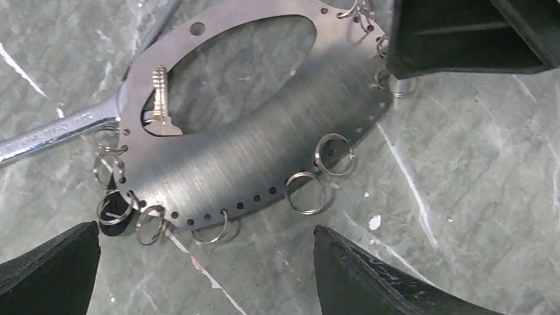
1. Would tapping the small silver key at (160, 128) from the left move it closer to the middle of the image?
yes
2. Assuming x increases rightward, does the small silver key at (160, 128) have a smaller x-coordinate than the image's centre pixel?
yes
